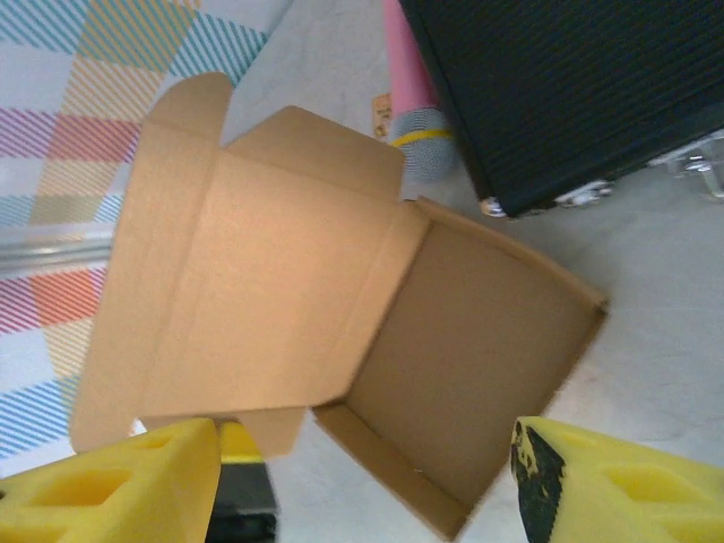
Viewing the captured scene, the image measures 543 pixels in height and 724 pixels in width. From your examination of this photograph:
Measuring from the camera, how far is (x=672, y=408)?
0.884 feet

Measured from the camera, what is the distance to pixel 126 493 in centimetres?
6.4

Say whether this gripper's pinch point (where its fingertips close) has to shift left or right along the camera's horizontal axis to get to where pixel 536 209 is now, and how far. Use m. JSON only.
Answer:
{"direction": "right", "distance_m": 0.106}

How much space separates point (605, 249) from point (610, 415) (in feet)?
0.365

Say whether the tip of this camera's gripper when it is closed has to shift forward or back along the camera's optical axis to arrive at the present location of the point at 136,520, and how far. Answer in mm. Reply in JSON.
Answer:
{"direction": "back", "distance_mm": 31}

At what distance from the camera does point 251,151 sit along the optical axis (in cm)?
23.9

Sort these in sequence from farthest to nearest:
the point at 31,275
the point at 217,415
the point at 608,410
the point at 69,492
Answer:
the point at 31,275 → the point at 217,415 → the point at 608,410 → the point at 69,492

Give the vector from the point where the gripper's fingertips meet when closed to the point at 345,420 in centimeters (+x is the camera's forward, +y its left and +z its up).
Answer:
(30.8, 1.2, -9.8)

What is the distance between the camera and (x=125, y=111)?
0.509 m

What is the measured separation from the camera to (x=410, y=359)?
37.7cm

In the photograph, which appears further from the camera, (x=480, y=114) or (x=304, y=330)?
(x=304, y=330)

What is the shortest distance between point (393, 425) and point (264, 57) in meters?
0.404

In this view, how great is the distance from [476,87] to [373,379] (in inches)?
10.04

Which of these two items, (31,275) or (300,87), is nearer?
(300,87)

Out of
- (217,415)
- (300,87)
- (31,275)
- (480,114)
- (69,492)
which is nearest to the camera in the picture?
(69,492)

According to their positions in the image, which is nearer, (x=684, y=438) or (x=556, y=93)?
(x=556, y=93)

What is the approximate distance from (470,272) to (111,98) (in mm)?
429

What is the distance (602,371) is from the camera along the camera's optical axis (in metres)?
0.294

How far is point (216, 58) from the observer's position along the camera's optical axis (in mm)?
484

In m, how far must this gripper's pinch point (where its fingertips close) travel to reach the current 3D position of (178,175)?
0.183

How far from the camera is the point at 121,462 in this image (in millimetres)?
73

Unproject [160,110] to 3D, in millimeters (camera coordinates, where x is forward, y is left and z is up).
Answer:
(208, 93, 77)

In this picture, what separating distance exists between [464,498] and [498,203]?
23.5 cm

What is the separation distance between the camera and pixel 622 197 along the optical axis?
0.891 feet

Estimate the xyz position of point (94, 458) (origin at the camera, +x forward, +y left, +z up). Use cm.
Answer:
(7.4, 4.4, -3.1)

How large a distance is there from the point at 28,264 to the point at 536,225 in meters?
0.764

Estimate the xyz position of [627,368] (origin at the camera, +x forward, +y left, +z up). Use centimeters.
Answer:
(28.3, -17.4, -6.1)
